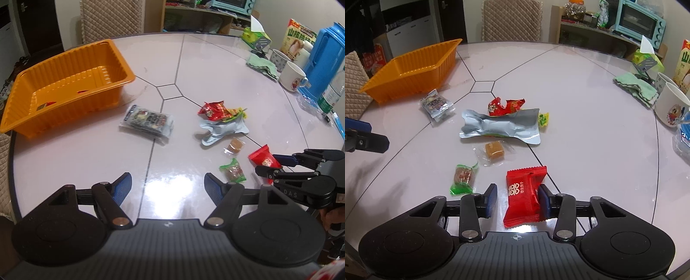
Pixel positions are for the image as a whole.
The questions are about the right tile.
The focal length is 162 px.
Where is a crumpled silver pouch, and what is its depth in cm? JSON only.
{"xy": [500, 126], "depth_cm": 21.5}
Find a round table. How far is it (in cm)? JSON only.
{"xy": [593, 128], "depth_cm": 24.6}
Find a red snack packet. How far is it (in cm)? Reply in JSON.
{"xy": [525, 194], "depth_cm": 15.4}
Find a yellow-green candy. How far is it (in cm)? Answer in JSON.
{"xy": [543, 119], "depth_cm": 24.0}
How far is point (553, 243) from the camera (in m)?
0.052
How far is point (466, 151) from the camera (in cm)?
21.9
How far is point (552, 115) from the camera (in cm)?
26.3
